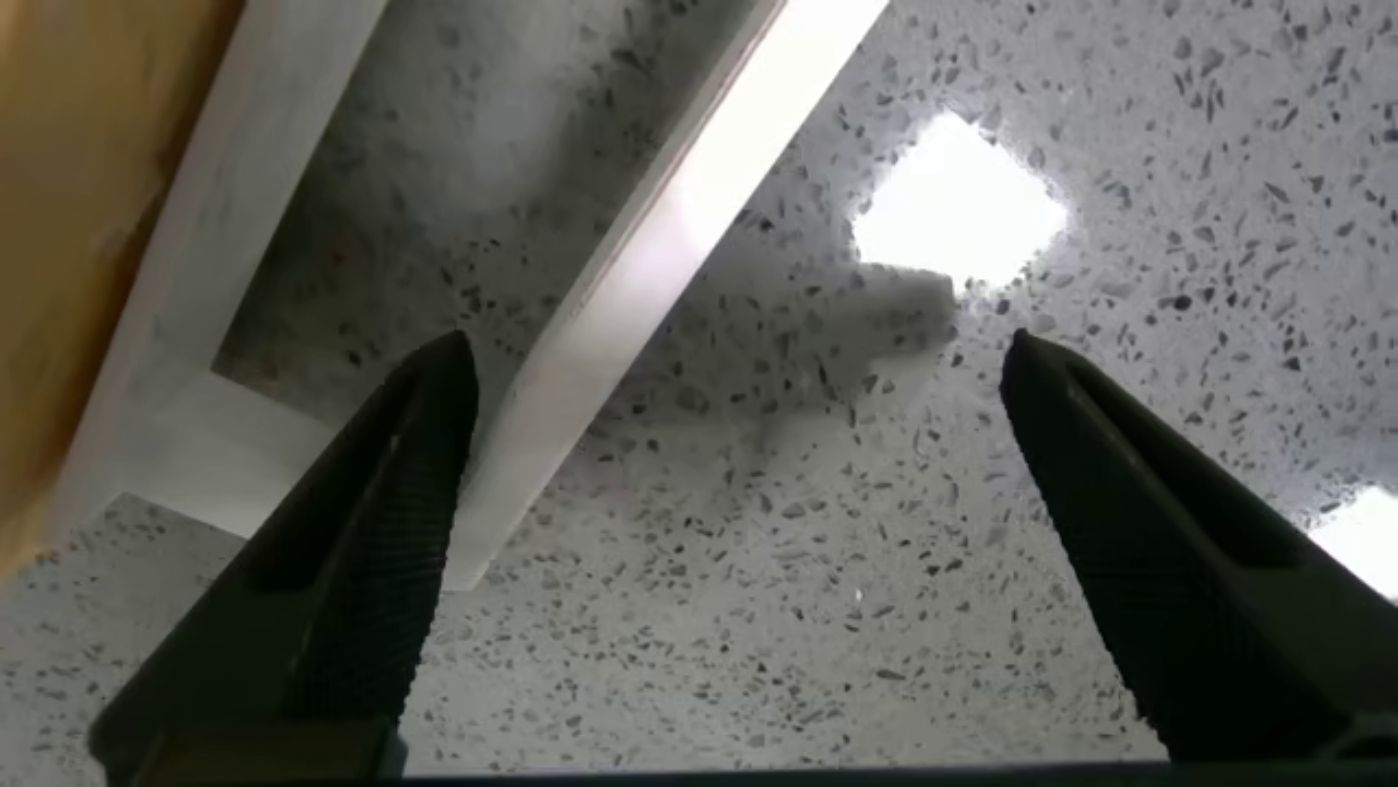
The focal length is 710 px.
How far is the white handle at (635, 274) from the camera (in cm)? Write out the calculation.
Actual span ~ 1.3 cm
Edge pixels: (597, 248), (674, 301)
Apparent span = sqrt((674 - 597)**2 + (301 - 248)**2) = 93 px
Distance = focal length * actual span / apparent span = 710 * 1.3 / 93 = 9.9 cm
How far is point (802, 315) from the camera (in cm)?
13.9
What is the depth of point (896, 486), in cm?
15.5
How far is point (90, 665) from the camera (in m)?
0.163
